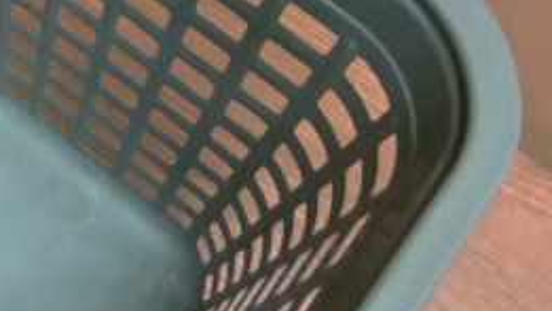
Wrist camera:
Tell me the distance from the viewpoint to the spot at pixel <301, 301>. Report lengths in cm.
25.8 centimeters.
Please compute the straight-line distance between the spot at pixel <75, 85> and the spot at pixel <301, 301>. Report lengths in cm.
About 22.9 centimeters apart.
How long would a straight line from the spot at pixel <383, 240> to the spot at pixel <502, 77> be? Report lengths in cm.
Looks like 7.0 centimeters.
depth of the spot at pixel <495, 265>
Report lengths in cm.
Close to 57.6 centimeters.
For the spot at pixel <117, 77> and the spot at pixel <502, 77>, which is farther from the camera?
My answer is the spot at pixel <117, 77>.
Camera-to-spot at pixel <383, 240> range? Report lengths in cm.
About 22.5 centimeters from the camera.
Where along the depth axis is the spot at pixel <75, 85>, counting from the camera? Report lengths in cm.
41.6 centimeters, roughly.
